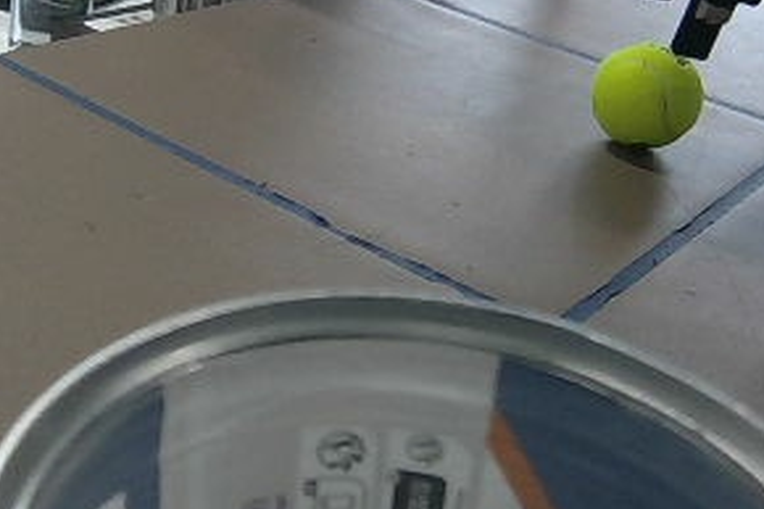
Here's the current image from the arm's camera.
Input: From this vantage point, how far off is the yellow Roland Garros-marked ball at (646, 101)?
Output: That's 0.748 metres.
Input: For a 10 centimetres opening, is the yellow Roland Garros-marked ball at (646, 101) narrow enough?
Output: Yes
